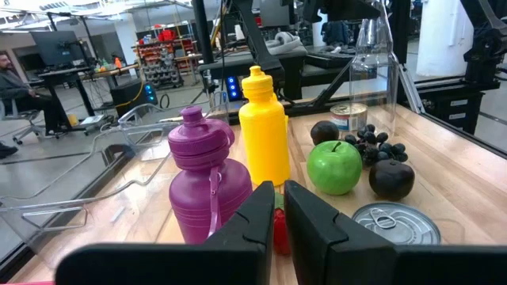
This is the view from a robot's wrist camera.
- Which is the farther of the green apple and the purple bottle located at (210, 188) from the gripper's fingertips?
= green apple
- For moving the yellow bottle located at (263, 122) to the purple bottle located at (210, 188), state the direction in the image: up or down.
= down
- hey, quick one: if someone slid the yellow bottle located at (263, 122) over to the purple bottle located at (210, 188), would it be getting closer to the camera or farther from it?
= closer
